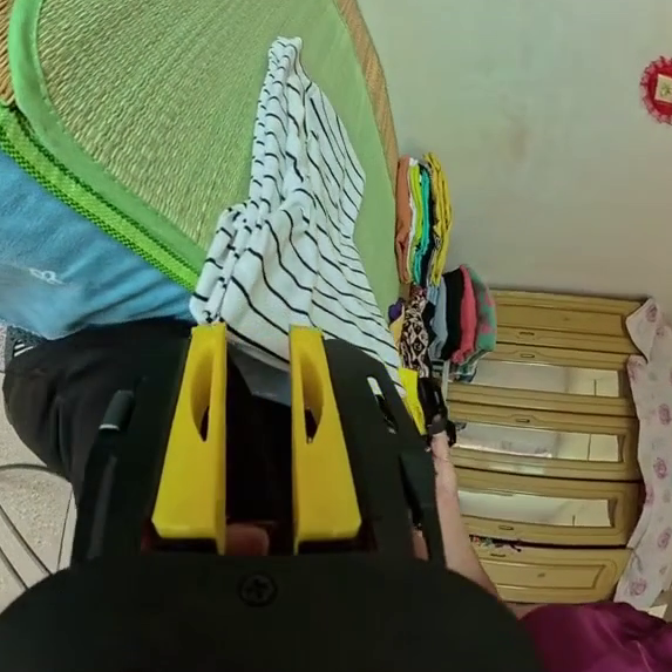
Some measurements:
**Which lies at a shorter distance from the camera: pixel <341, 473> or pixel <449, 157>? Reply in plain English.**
Closer: pixel <341, 473>

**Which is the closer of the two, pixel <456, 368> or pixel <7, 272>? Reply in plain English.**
Pixel <7, 272> is closer.

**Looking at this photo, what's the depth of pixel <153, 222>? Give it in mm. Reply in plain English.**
Approximately 145 mm.

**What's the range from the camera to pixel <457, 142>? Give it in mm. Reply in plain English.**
I'd estimate 1040 mm.

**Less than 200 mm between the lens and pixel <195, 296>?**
Yes

